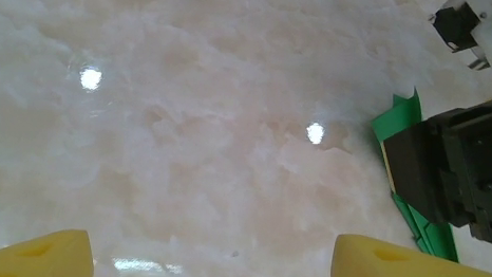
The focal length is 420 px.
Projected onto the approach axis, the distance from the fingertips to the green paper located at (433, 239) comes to 7.4 inches.
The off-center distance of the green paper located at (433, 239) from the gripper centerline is 7.2 inches to the right.
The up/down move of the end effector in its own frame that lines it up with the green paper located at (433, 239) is 7.1 inches down.
